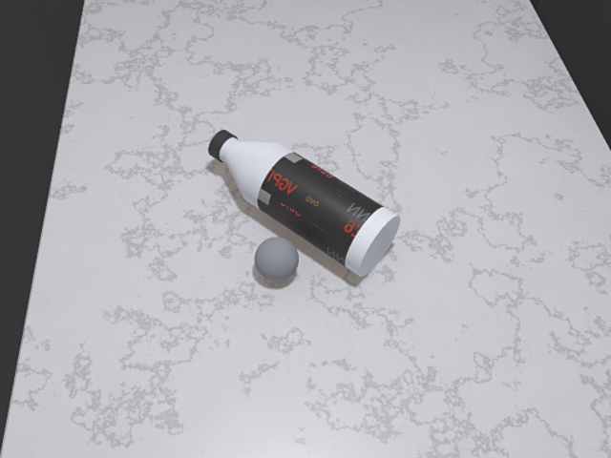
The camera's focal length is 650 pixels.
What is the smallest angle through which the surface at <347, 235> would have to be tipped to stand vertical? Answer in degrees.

42

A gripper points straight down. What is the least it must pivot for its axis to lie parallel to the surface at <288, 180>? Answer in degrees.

64

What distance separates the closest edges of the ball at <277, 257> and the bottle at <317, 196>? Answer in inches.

0.5

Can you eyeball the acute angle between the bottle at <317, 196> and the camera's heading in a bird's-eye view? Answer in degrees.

56

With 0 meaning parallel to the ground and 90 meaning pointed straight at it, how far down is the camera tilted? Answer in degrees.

52

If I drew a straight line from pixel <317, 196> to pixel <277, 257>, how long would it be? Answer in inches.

2.6

